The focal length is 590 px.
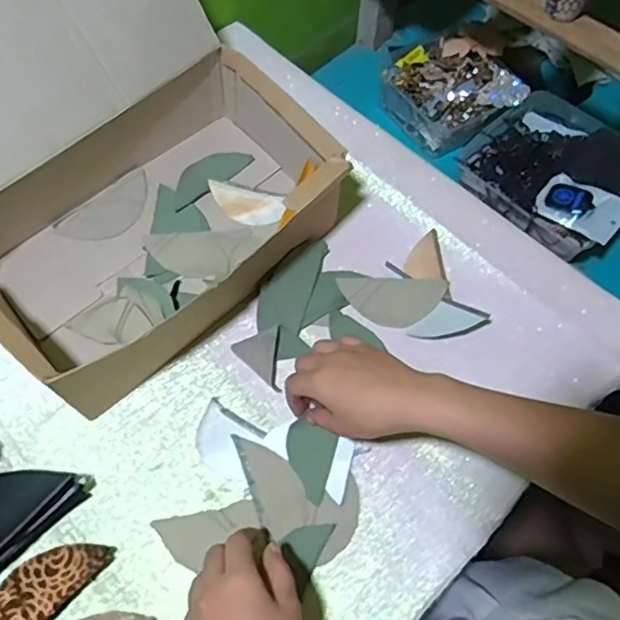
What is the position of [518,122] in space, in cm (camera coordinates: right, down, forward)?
(28.2, -25.6, 78.4)

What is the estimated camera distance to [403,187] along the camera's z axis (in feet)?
2.070

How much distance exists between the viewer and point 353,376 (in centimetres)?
45.4

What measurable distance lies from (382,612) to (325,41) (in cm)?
76.7

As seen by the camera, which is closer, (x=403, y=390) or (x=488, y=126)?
(x=403, y=390)

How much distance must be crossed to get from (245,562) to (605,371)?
36.7 centimetres

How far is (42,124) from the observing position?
51.2cm

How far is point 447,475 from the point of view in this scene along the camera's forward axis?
1.707 feet

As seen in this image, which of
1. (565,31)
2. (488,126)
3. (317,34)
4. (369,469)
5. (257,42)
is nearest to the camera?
(369,469)

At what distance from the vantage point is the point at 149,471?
0.517m

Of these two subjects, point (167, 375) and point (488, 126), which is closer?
point (167, 375)

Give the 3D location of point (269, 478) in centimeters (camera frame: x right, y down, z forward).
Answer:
(-3.5, 14.3, 51.5)

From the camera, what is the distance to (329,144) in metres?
0.533

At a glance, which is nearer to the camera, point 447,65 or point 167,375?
point 167,375

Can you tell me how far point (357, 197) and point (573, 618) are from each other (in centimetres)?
40.7

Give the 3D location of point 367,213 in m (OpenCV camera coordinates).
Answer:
(0.061, -0.103, 0.619)

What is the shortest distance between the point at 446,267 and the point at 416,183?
100 millimetres

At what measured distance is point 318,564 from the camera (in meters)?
0.493

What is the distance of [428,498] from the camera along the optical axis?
0.514 meters

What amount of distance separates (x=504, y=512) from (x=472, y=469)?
0.130ft

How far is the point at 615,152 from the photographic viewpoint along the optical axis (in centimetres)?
73.7

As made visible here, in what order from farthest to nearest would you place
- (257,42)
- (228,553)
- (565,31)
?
(257,42) → (565,31) → (228,553)

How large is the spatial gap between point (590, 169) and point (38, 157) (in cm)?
63.7
